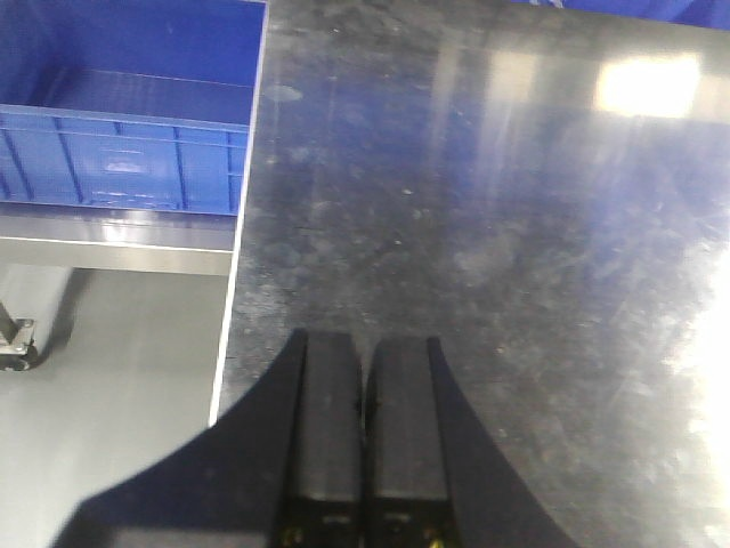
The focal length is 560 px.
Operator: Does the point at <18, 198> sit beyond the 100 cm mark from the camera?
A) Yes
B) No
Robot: B
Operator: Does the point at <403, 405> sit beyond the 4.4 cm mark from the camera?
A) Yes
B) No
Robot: A
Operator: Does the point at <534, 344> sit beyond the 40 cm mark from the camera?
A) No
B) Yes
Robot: A
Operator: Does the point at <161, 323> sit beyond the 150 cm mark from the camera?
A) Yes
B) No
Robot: B
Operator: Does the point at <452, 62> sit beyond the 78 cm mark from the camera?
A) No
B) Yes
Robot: A
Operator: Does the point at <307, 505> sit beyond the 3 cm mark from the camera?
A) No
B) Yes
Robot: B
